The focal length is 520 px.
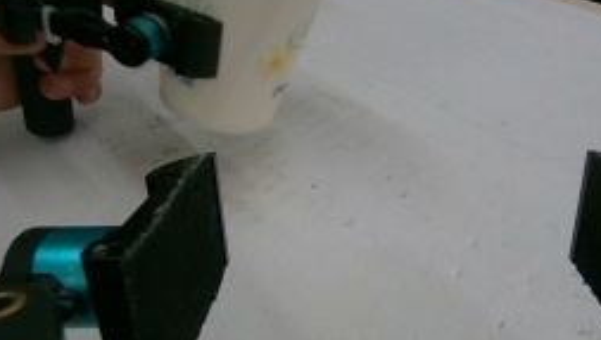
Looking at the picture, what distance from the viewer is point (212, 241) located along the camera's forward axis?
10.5 cm

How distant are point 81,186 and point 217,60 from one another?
0.109 metres

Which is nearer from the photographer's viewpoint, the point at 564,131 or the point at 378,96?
the point at 564,131

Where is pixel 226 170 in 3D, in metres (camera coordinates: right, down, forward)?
(-0.037, 0.001, 0.270)

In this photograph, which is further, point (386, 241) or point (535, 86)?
point (535, 86)

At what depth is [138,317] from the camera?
75 millimetres

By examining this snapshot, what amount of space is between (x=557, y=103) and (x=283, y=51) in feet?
0.587

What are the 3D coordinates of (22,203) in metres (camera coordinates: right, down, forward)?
(-0.132, 0.017, 0.262)

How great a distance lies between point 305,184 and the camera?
0.257 meters

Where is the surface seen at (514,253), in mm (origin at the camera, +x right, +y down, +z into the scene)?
(92, 36, 211)

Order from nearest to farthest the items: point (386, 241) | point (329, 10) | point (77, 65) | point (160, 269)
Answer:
point (160, 269), point (386, 241), point (77, 65), point (329, 10)

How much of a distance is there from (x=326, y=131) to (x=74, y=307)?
0.222 m

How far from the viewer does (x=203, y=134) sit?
0.297 m

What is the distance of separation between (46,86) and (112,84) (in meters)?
0.074

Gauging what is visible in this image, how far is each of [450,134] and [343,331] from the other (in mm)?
140

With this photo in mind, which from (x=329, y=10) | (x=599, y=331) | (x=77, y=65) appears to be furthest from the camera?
(x=329, y=10)

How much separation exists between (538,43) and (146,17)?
0.280 meters

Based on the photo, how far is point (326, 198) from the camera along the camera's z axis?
248mm

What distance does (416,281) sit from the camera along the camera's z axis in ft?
0.671

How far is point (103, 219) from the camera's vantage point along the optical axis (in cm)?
24.8

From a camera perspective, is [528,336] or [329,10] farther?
[329,10]

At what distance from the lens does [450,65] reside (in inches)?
13.50

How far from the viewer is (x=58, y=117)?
291 mm
